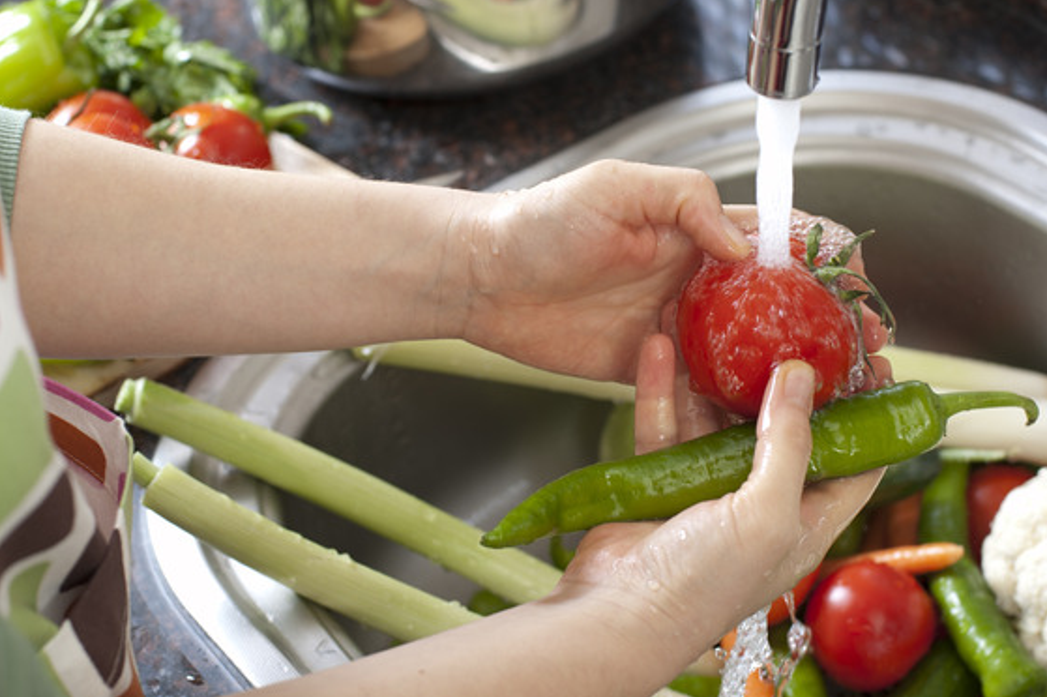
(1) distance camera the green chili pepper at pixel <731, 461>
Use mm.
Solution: 779mm.
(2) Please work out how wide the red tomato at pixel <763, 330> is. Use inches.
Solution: 2.7in.
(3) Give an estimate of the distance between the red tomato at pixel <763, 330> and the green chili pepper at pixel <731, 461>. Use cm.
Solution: 5.4cm.
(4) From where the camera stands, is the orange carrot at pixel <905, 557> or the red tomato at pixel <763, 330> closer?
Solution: The red tomato.
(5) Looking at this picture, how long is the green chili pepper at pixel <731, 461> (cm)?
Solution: 21.2cm.
